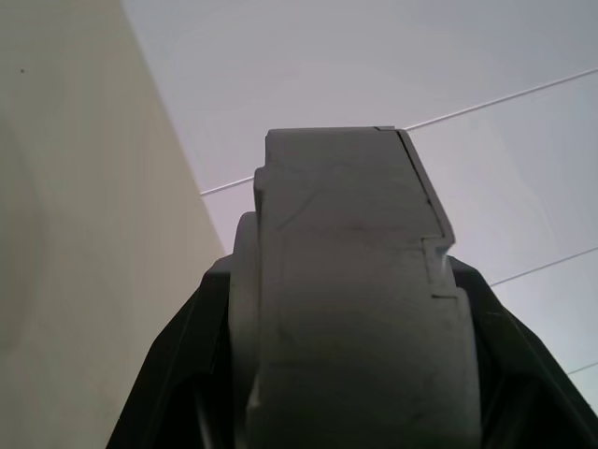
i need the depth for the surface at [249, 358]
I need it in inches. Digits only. 2.5
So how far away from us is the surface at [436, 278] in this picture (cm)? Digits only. 6.2
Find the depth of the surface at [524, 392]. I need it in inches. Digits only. 2.4
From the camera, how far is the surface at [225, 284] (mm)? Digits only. 73
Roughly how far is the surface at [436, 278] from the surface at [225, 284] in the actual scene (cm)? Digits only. 3.9
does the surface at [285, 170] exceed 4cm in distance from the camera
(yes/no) yes
